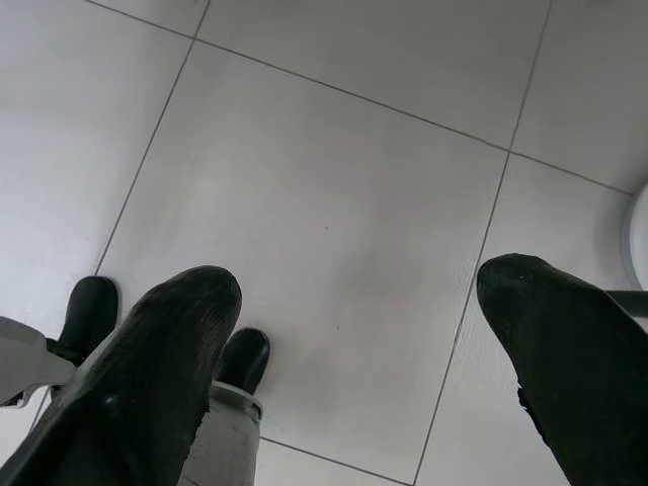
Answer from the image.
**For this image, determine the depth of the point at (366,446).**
0.622 m

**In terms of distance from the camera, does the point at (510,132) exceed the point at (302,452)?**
yep

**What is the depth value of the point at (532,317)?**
0.080 m

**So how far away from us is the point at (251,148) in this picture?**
0.684 m

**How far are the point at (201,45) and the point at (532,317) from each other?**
0.765 m

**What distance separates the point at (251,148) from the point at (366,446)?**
0.503 m

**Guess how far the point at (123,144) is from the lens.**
0.670 m

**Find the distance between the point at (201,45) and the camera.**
0.714 m

